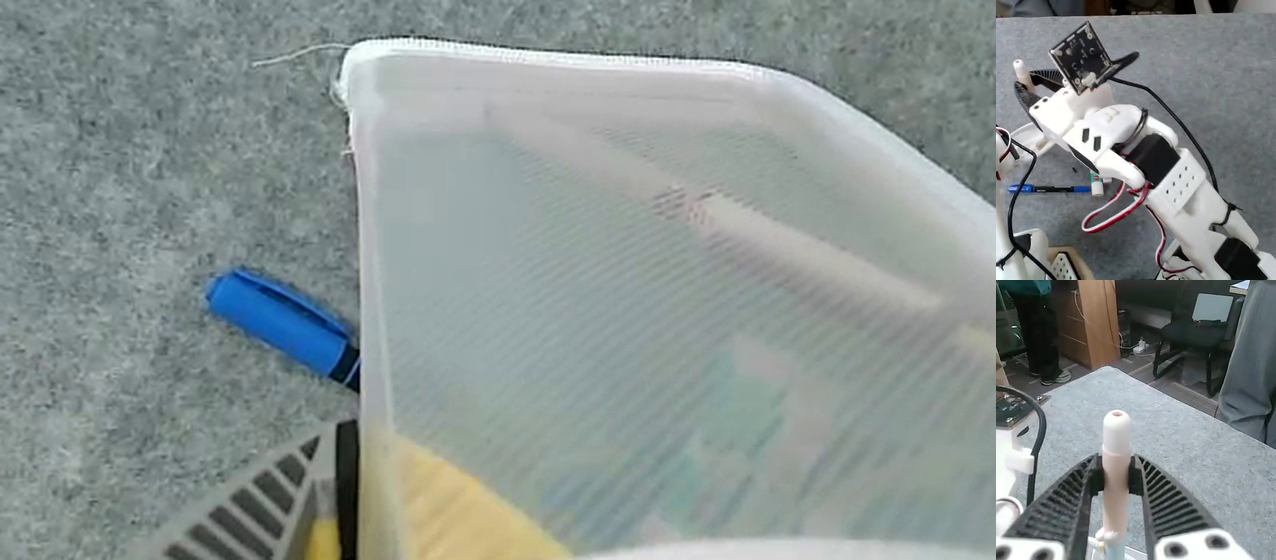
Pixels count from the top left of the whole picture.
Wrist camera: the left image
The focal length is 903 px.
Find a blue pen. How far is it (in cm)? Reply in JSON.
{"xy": [279, 320], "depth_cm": 23.1}
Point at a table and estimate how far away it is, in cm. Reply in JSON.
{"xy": [20, 80], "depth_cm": 23.1}
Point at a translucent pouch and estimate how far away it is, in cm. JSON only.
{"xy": [655, 320], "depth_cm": 18.7}
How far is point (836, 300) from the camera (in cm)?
18.6
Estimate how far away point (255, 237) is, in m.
0.233
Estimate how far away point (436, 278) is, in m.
0.181
